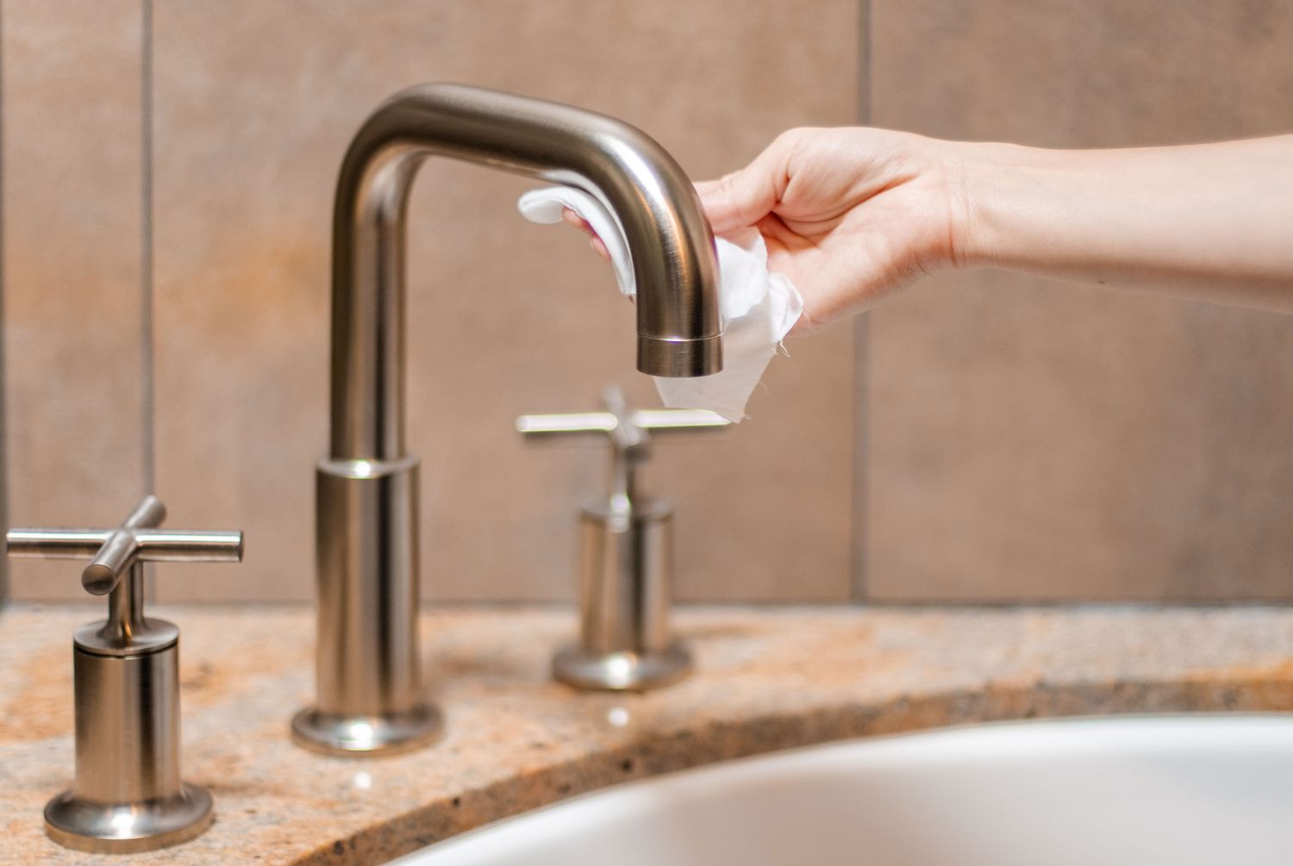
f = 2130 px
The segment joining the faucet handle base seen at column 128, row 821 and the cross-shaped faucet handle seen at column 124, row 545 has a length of 0.089 metres.
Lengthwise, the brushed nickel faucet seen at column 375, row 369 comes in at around 0.233 metres.
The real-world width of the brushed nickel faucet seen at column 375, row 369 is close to 0.128 metres.
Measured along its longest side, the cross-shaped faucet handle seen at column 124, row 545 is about 0.072 metres.
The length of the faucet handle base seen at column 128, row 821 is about 0.054 metres.
